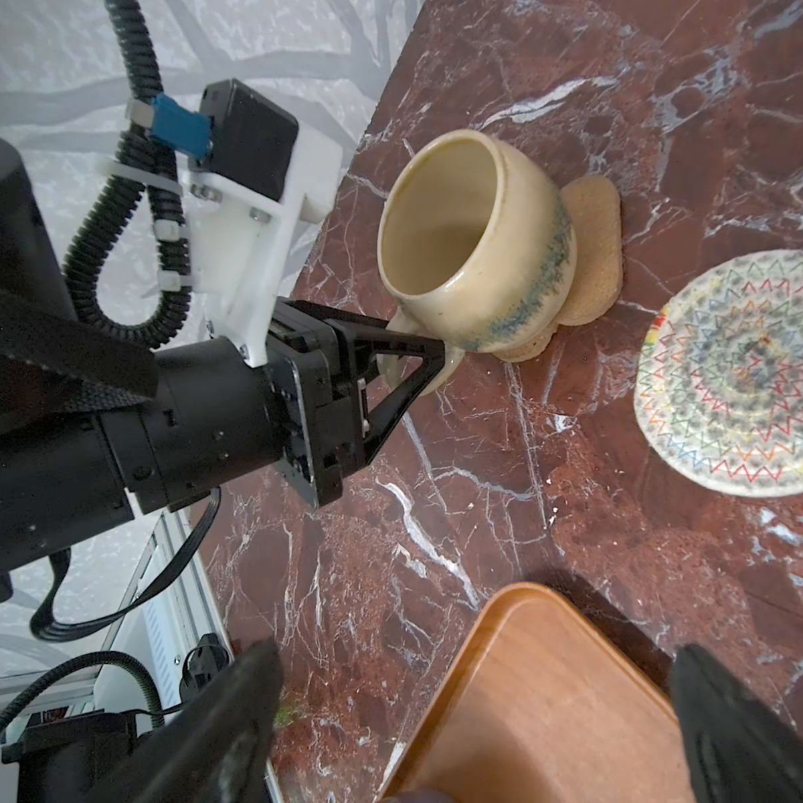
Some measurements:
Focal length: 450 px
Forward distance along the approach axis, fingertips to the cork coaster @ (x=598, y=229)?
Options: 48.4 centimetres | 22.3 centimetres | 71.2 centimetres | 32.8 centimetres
22.3 centimetres
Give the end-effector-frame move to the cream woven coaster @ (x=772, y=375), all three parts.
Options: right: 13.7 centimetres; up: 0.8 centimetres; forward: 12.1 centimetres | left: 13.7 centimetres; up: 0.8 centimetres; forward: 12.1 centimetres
right: 13.7 centimetres; up: 0.8 centimetres; forward: 12.1 centimetres
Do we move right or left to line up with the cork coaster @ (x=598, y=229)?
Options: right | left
right
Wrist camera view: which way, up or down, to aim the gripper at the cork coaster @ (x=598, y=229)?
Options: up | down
up
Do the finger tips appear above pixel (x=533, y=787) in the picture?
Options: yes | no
yes
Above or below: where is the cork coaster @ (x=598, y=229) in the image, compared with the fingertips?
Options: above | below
above
